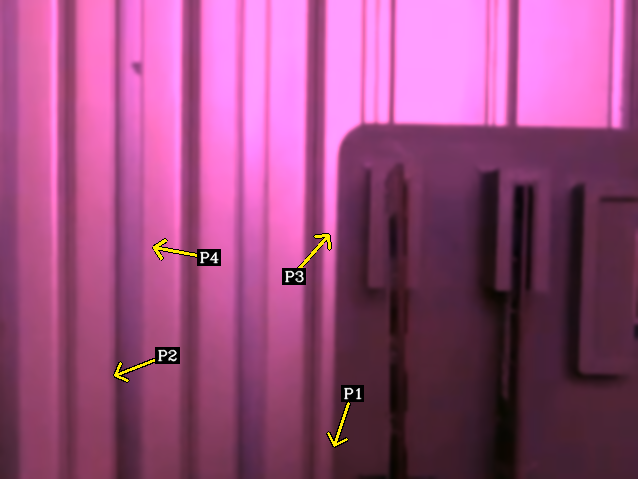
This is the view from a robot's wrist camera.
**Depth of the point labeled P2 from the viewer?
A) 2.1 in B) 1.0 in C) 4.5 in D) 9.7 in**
D

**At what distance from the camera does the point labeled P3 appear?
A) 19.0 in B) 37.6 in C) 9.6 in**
C

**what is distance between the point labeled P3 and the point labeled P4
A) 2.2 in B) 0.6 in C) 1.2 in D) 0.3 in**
A

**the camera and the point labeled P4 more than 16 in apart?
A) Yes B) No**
B

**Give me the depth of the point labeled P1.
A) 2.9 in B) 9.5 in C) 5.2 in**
B

